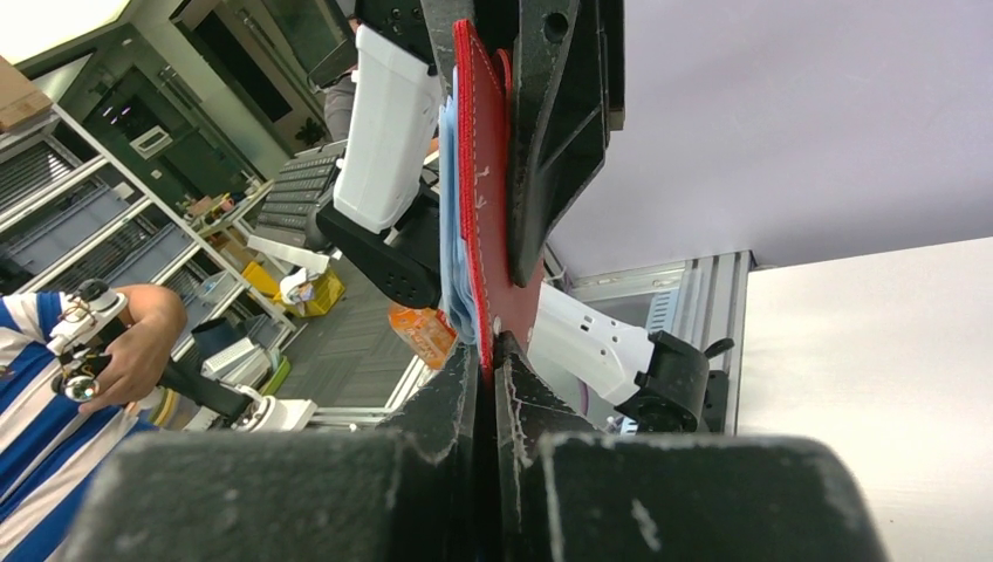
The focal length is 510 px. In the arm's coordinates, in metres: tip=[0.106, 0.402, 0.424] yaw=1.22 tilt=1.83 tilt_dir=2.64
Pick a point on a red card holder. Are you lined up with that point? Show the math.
Red card holder: at (505, 301)
Going straight down, the gripper lands: below the image
Offset right in the image ≈ 0.010 m
Offset up in the image ≈ 0.005 m
Image right, in the arm's axes = (cos(yaw), sin(yaw)) = (cos(1.22), sin(1.22)) = (0.344, 0.939)
Image up, in the arm's axes = (-sin(yaw), cos(yaw)) = (-0.939, 0.344)
Move = offset right × image right + offset up × image up = 0.010 × (0.344, 0.939) + 0.005 × (-0.939, 0.344) = (-0.001, 0.011) m
New position = tip + move = (0.106, 0.402) + (-0.001, 0.011) = (0.105, 0.413) m
Distance to move = √((-0.001)² + 0.011²) = 0.011 m
Lined up (within 0.02 m)? 0.011 < 0.02, so yes
